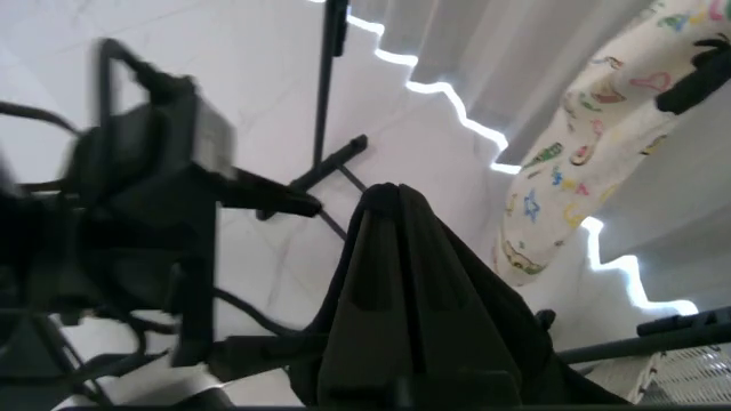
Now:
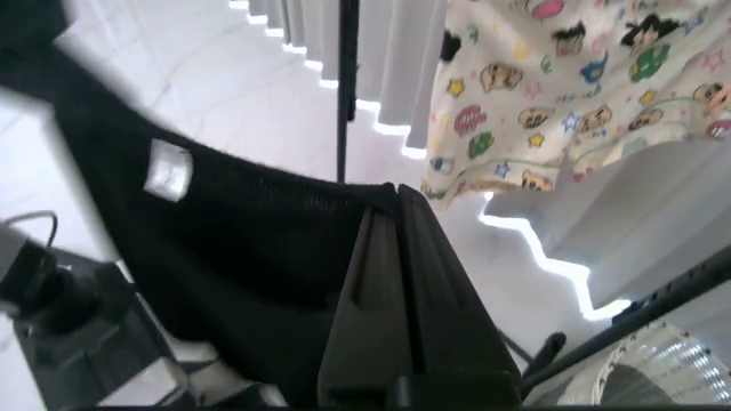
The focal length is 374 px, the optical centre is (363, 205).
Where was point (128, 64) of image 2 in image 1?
out of view
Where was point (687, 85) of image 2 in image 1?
out of view
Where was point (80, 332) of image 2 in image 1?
out of view
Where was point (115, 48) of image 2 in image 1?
out of view
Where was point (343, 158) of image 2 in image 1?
[327, 102]
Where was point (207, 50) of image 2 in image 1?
out of view
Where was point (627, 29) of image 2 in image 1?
out of view
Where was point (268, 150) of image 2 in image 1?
[234, 80]
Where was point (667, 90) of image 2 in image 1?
out of view
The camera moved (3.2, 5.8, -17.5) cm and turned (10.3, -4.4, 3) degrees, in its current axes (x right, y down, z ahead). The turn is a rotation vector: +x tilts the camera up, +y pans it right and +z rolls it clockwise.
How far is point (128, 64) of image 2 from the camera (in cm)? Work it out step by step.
Same point in image 1: out of view, so can't triangulate
Depth ≈ 181.4 cm
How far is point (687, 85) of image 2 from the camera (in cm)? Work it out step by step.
Same point in image 1: out of view, so can't triangulate
Depth ≈ 53.0 cm
